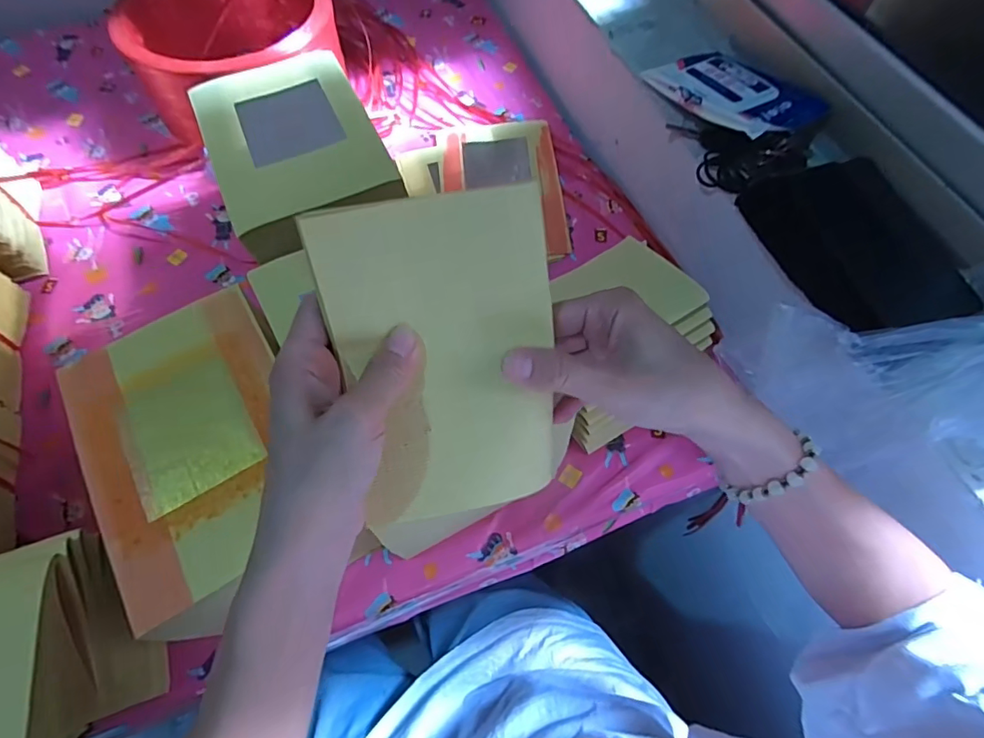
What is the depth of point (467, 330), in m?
0.25
